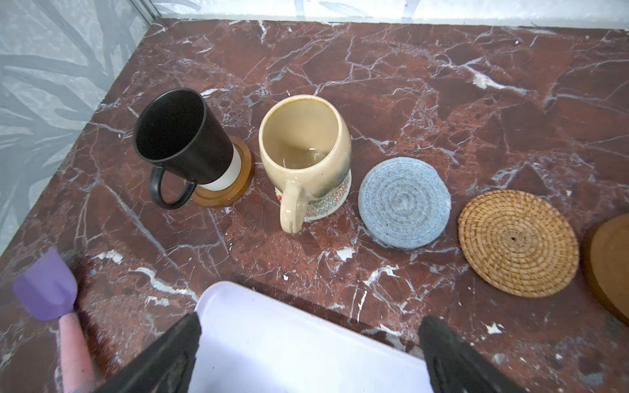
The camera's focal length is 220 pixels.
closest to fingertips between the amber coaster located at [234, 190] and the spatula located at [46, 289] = amber coaster
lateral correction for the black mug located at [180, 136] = left
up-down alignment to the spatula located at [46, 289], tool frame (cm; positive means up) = -16.5
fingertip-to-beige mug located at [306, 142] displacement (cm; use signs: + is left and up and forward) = [-0.4, +1.7, +22.8]
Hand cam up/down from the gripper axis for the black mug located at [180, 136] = up
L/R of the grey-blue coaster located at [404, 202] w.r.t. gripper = right
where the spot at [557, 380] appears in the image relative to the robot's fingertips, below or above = below
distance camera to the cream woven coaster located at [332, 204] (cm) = 28.4
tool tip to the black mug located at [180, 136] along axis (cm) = 23.8
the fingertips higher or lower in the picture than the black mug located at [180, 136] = lower
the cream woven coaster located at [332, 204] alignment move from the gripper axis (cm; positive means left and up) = [-3.6, -4.7]
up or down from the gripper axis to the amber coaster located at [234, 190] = down
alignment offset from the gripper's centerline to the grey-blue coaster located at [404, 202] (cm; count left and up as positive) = [-12.1, -3.8]
